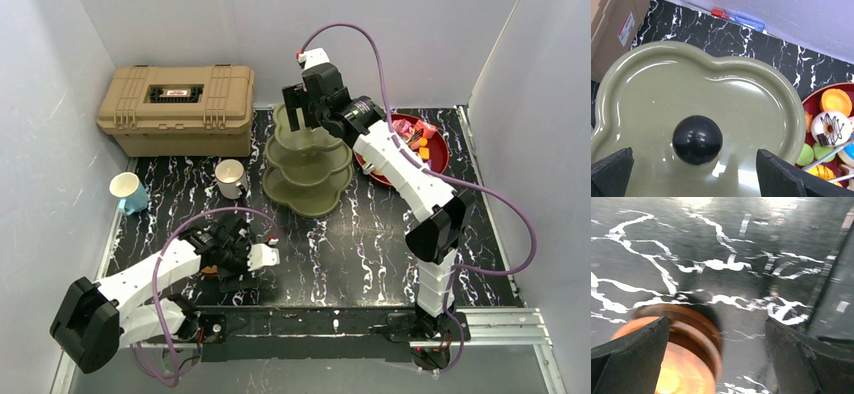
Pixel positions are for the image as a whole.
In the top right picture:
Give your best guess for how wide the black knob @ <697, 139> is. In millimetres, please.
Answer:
29mm
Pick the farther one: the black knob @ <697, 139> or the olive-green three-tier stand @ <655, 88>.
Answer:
the olive-green three-tier stand
